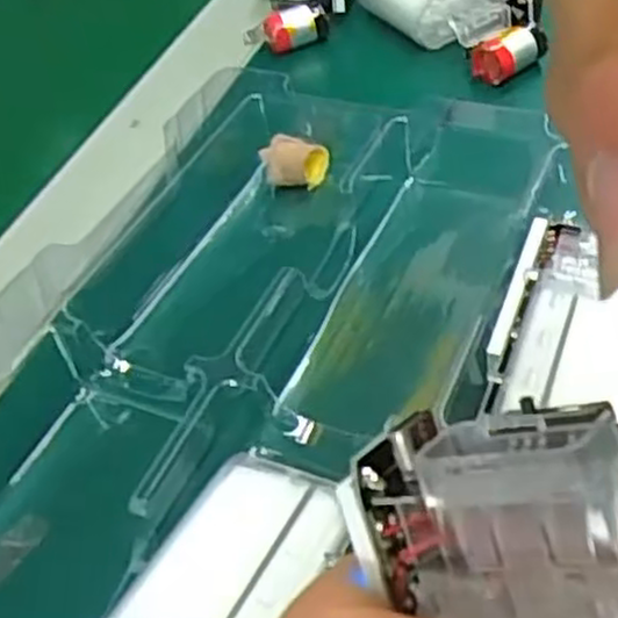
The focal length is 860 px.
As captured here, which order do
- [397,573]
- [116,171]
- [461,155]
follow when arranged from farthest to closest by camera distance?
[116,171]
[461,155]
[397,573]

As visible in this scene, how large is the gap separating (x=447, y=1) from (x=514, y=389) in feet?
0.672

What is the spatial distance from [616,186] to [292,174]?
0.755ft

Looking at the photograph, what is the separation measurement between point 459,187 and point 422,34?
97mm

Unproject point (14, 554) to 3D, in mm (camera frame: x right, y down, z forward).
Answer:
(-74, 61, 228)

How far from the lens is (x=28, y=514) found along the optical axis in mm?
237

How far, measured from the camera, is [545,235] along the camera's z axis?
0.243 metres

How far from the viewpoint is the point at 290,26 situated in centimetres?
37.6

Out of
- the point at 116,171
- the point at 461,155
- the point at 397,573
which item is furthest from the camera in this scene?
the point at 116,171

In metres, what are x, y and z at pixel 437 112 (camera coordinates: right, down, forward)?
(0.044, -0.067, 0.288)

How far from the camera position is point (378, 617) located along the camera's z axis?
4.05 inches

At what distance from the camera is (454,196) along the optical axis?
0.301m

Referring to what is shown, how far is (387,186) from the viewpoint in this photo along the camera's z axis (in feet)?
1.005

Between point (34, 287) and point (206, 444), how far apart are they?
7.8 cm

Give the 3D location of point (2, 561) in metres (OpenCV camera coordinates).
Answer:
(-0.076, 0.063, 0.228)

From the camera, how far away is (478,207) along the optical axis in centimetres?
29.9

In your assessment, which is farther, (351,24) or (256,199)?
(351,24)

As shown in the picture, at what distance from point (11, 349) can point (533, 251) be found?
15.7 centimetres

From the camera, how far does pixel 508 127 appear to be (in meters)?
0.278

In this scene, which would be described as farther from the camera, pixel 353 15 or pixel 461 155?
pixel 353 15

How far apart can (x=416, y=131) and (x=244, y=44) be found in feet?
0.439

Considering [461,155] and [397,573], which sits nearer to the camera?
[397,573]

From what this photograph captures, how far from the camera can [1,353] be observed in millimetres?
266
